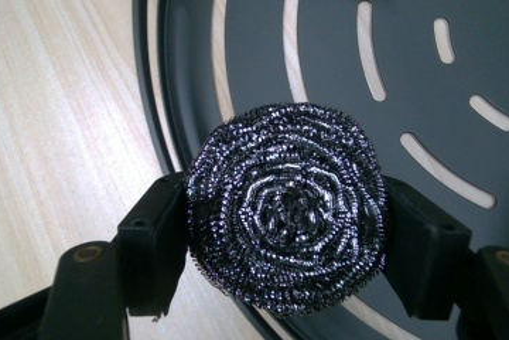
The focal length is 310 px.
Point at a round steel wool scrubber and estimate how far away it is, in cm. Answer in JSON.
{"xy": [287, 196], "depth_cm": 6.5}
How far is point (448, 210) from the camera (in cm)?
15.4
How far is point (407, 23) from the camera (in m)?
0.16
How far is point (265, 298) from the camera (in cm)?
6.6
